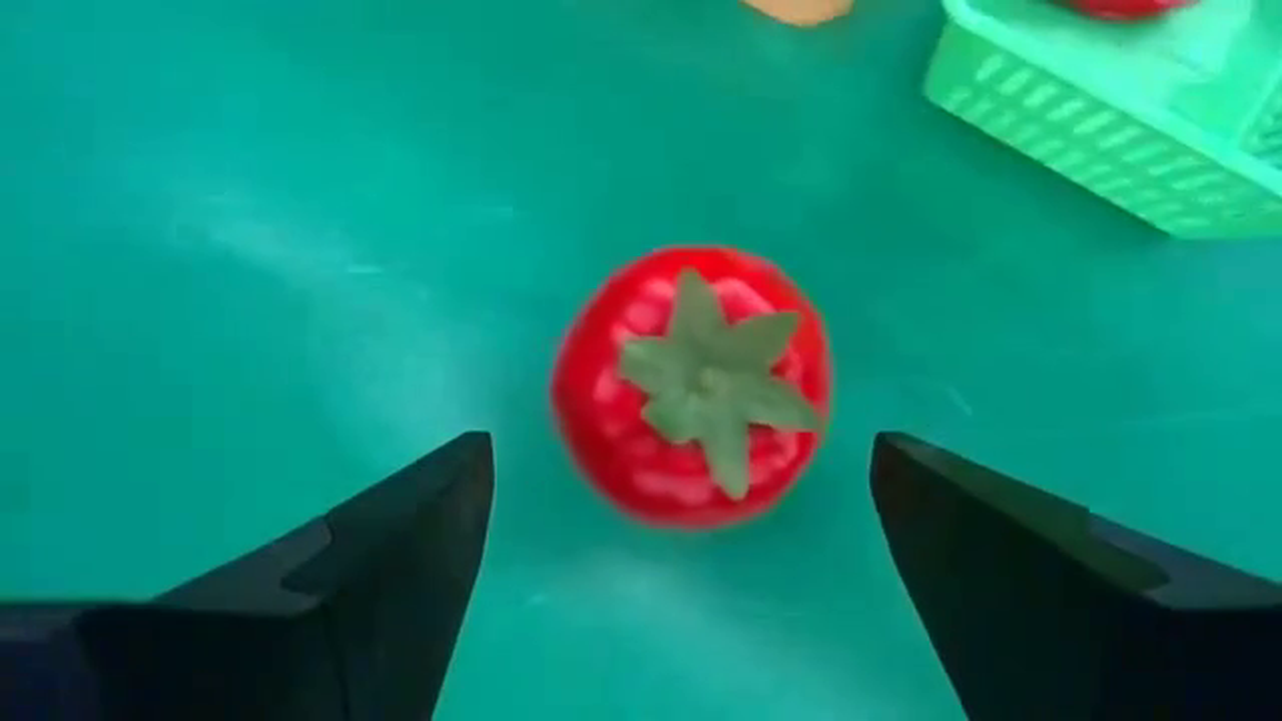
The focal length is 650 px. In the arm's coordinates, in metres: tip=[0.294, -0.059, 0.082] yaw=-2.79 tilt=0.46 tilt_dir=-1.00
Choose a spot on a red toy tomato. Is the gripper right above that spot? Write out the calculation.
Red toy tomato: pixel (692, 377)
Where the gripper would land: (701, 456)
Error right in the picture ~ -0.002 m
Error up in the picture ~ 0.017 m
Picture right, in the arm's axes = (cos(yaw), sin(yaw)) = (cos(-2.79), sin(-2.79)) = (-0.939, -0.344)
Picture up, in the arm's axes = (-sin(yaw), cos(yaw)) = (0.344, -0.939)
Move = error right * picture right + error up * picture up = -0.002 * (-0.939, -0.344) + 0.017 * (0.344, -0.939) = (0.008, -0.015) m
Goal = tip + move = (0.294, -0.059) + (0.008, -0.015) = (0.302, -0.074) m
Length of the move = sqrt(0.008**2 + (-0.015)**2) = 0.017 m
Lined up (within 0.02 m)? 0.017 < 0.02, so yes
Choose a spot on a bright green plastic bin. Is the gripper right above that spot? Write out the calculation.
Bright green plastic bin: pixel (1136, 103)
Where the gripper would land: (701, 456)
Error right in the picture ~ 0.096 m
Error up in the picture ~ 0.078 m
Picture right, in the arm's axes = (cos(yaw), sin(yaw)) = (cos(-2.79), sin(-2.79)) = (-0.939, -0.344)
Picture up, in the arm's axes = (-sin(yaw), cos(yaw)) = (0.344, -0.939)
Move = error right * picture right + error up * picture up = 0.096 * (-0.939, -0.344) + 0.078 * (0.344, -0.939) = (-0.063, -0.106) m
Goal = tip + move = (0.294, -0.059) + (-0.063, -0.106) = (0.231, -0.165) m
Length of the move = sqrt((-0.063)**2 + (-0.106)**2) = 0.123 m
Lined up (within 0.02 m)? 0.123 >= 0.02, so no
